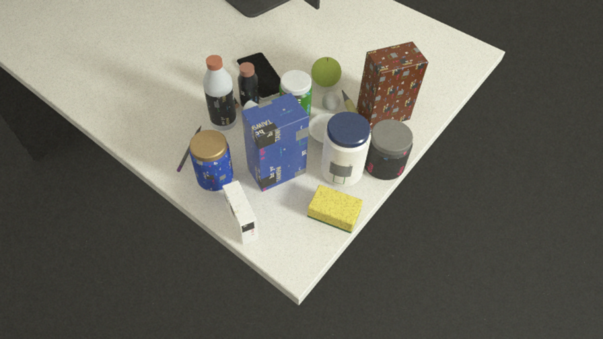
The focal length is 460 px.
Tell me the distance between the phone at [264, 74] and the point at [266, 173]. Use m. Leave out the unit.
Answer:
0.316
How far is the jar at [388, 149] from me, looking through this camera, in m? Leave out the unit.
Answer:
0.827
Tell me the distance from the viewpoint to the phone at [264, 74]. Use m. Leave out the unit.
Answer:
1.057
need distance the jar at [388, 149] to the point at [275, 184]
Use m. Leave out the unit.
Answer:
0.224
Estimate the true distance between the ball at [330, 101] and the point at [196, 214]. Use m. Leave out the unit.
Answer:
0.368
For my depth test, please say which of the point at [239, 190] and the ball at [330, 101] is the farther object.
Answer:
ball at [330, 101]
